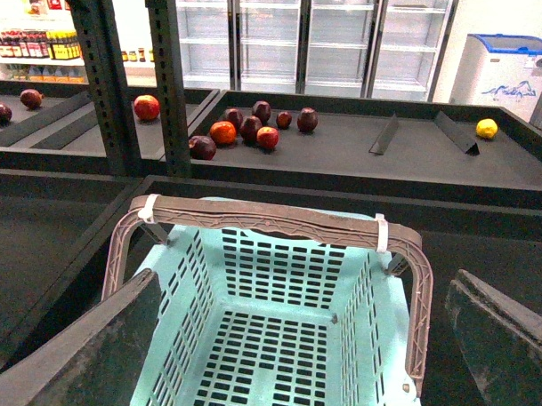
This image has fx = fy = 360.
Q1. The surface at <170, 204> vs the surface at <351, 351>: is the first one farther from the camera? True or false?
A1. False.

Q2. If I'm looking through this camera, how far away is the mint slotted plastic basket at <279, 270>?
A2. 0.570 m.

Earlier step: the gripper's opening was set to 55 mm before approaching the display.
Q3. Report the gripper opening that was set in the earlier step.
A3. 55 mm

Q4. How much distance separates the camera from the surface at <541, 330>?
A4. 0.072 m.

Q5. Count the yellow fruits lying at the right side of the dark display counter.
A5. There is one yellow fruit there.

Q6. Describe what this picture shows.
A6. A pale mint slotted basket with a brown handle sits in front of a dark display counter holding scattered red, orange and yellow fruit, with mostly empty shelves behind it.

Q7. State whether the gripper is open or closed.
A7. Open

